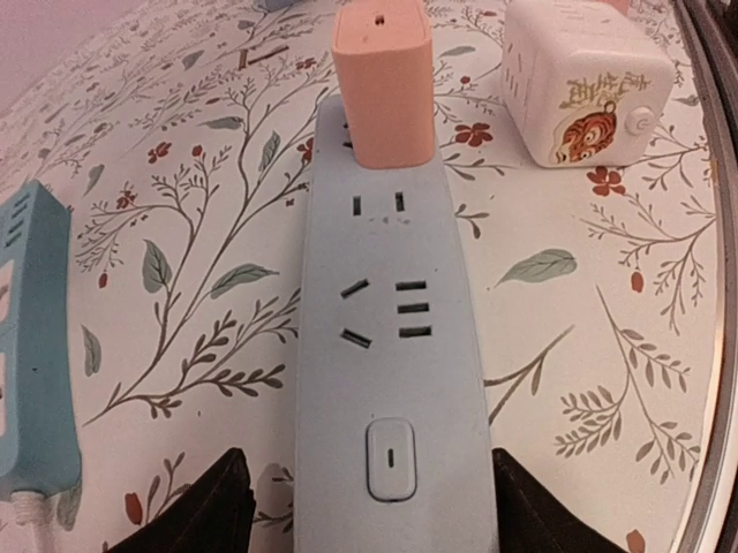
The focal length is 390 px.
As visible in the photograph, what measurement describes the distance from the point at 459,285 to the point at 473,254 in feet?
0.129

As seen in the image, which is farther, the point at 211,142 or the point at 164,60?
the point at 164,60

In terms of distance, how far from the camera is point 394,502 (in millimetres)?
72

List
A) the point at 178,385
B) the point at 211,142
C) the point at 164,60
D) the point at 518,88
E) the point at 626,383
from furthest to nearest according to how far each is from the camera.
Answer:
the point at 164,60 → the point at 211,142 → the point at 518,88 → the point at 178,385 → the point at 626,383

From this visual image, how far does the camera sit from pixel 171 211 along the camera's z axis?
167 millimetres

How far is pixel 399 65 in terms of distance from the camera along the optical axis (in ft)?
0.299

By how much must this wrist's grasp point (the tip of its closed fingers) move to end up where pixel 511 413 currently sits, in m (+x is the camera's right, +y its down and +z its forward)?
(0.042, -0.011, 0.011)

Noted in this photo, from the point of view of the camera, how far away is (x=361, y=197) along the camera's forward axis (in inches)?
4.60

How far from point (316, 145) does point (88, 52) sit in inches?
18.80

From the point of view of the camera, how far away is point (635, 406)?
0.097m

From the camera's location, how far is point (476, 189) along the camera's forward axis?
149mm

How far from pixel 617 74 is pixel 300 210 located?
0.131 meters

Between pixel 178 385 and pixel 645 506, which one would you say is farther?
pixel 178 385

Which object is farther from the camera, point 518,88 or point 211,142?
point 211,142

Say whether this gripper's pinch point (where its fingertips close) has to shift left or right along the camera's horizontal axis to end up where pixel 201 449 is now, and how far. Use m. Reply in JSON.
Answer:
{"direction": "left", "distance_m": 0.053}

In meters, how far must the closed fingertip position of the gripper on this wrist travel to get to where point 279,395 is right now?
0.038

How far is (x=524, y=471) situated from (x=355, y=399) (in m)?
0.043

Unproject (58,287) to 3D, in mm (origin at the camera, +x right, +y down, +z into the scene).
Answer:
(-144, 8, 145)

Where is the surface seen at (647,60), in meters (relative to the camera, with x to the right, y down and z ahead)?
(0.100, -0.074, 0.101)

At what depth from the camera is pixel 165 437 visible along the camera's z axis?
112mm

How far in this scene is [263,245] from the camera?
148 millimetres

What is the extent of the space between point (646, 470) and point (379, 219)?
4.40 inches

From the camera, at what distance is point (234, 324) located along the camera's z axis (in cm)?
13.1

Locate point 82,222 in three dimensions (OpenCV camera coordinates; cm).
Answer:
(-15.5, -2.6, 17.6)

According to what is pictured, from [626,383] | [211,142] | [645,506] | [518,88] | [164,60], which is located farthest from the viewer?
[164,60]

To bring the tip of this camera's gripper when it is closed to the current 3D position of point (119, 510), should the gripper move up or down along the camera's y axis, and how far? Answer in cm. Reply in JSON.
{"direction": "down", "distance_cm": 2.9}

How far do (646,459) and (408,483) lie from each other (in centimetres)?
7.7
